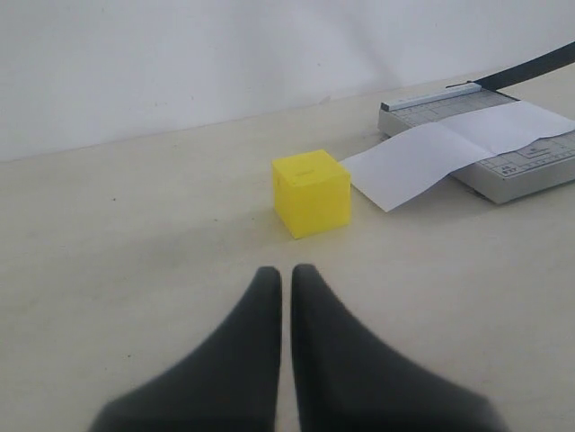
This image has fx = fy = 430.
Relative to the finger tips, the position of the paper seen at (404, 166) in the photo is higher.
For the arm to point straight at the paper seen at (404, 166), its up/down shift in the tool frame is 2.7 inches down.
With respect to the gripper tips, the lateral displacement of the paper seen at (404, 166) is 5.7 inches to the right.
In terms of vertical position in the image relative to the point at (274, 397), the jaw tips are further up.
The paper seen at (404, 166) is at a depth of 19.2 inches.
